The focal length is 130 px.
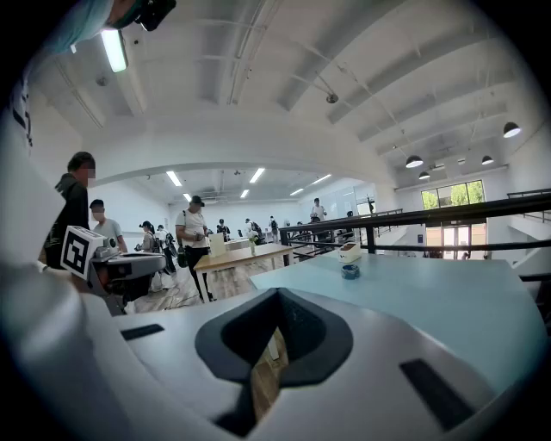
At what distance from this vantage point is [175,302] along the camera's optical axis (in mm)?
1684

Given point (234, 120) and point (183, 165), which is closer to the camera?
point (183, 165)

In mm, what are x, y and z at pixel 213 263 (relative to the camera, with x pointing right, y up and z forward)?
(-702, -455, 1317)

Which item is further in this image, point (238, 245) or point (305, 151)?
point (238, 245)

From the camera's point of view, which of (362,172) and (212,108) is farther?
(362,172)

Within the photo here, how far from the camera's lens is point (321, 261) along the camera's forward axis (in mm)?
908

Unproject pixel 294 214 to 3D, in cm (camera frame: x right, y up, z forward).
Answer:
(74.7, 35.7, 588.2)

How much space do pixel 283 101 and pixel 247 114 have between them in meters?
0.993

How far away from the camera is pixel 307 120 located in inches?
110.58

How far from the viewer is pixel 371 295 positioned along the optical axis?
0.397m

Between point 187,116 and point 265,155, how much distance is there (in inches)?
63.93

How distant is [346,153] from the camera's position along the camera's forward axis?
3432 millimetres

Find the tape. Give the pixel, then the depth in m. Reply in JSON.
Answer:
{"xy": [350, 271], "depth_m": 0.551}

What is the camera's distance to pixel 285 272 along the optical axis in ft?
2.655

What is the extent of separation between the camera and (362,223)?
95.2 cm

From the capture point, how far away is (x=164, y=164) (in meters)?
1.491

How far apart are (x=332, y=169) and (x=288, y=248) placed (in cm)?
250.4

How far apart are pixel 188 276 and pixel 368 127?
7.231 meters
